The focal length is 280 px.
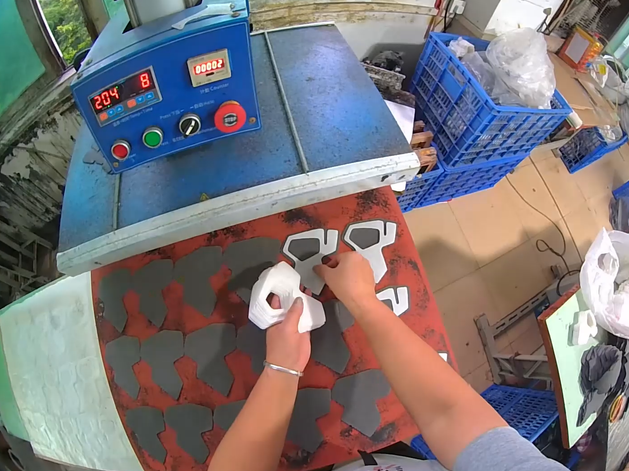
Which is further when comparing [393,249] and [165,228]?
[393,249]

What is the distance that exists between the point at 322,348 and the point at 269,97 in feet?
1.557

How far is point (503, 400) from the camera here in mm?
905

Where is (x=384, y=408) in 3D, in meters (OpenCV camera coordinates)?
(0.115, 0.314, 0.413)

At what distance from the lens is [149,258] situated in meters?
0.486

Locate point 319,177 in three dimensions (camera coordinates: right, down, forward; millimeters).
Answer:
(6, -88, 415)

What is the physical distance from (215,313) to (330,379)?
23.2cm

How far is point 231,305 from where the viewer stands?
1.546 feet

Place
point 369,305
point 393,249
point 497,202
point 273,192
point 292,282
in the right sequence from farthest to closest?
point 497,202 → point 393,249 → point 292,282 → point 273,192 → point 369,305

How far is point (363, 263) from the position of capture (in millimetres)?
428

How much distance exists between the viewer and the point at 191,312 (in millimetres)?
461

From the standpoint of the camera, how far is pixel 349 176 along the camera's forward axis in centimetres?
41.9

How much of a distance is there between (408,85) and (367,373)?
48.27 inches

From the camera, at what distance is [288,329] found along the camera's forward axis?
0.380m

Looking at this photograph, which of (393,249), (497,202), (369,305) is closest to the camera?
(369,305)

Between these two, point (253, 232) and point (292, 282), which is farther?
point (253, 232)

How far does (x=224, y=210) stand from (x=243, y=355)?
0.248m

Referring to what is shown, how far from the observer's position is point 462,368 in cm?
117.6

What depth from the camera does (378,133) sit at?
0.451 m

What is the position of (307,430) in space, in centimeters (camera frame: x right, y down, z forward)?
(-2.3, 34.4, 39.8)

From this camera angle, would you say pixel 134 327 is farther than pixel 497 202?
No

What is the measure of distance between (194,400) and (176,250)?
28.9 centimetres

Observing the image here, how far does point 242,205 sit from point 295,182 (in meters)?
0.086
